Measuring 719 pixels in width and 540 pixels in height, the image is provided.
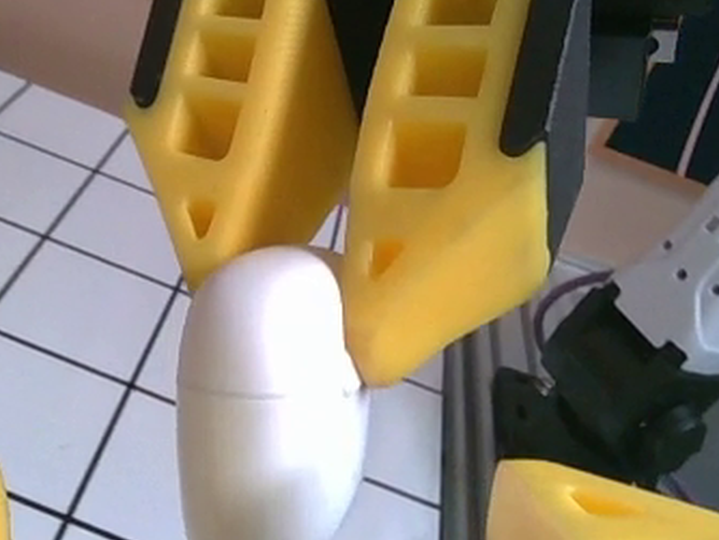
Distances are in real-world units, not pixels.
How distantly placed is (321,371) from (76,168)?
0.589 metres

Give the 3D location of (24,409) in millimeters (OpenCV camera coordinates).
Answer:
(-186, 79, 462)

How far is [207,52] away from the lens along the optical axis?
0.136 metres

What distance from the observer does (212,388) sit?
10.8cm

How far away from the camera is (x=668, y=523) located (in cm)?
8.1

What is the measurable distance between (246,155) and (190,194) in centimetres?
1.1

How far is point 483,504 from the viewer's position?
0.545m

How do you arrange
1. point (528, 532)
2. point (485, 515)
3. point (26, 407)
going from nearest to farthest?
point (528, 532) → point (26, 407) → point (485, 515)

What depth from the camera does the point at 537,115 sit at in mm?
116

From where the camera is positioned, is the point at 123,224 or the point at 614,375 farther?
the point at 123,224

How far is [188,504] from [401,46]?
71mm

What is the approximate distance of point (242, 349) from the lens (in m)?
0.107

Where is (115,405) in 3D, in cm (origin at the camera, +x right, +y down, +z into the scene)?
(-14.3, 7.9, 49.1)

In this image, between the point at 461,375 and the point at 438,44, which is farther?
the point at 461,375

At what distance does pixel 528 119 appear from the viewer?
0.381 ft

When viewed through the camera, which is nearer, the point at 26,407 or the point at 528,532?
the point at 528,532

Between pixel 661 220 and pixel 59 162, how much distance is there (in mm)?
539

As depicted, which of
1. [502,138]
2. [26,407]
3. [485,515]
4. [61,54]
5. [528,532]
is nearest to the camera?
[528,532]

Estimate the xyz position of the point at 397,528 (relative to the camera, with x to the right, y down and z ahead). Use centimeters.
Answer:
(2.0, 14.6, 50.9)

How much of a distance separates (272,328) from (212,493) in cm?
2.3

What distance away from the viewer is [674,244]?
1.551 ft

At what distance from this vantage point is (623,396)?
18.97 inches

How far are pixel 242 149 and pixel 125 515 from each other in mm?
360
